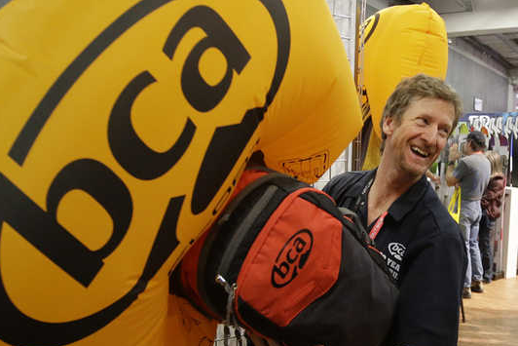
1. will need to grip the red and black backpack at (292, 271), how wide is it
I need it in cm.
31.2
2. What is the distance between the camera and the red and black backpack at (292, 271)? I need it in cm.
115.4
